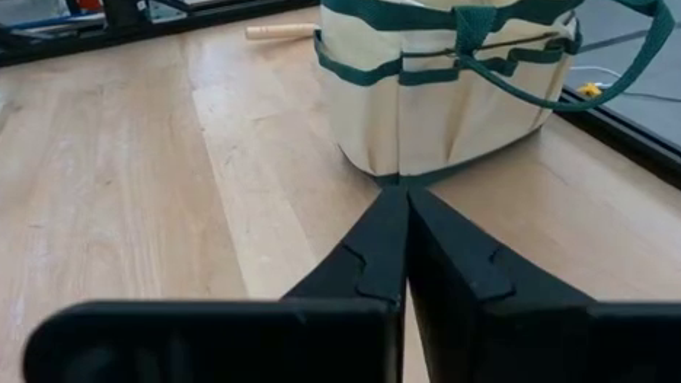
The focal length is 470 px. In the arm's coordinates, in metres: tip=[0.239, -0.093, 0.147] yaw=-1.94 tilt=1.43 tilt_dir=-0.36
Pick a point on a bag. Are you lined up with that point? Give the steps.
Bag: pixel (448, 40)
Going straight down, the gripper lands: below the image
Error right in the image ≈ 0.042 m
Error up in the image ≈ 0.175 m
Image right, in the arm's axes = (cos(yaw), sin(yaw)) = (cos(-1.94), sin(-1.94)) = (-0.361, -0.933)
Image up, in the arm's axes = (-sin(yaw), cos(yaw)) = (0.933, -0.361)
Move = error right × image right + error up × image up = 0.042 × (-0.361, -0.933) + 0.175 × (0.933, -0.361) = (0.148, -0.102) m
Target = tip + move = (0.239, -0.093) + (0.148, -0.102) = (0.387, -0.195) m
Length of the move = √(0.148² + (-0.102)²) = 0.180 m
Lined up (within 0.02 m)? 0.180 ≥ 0.02, so no
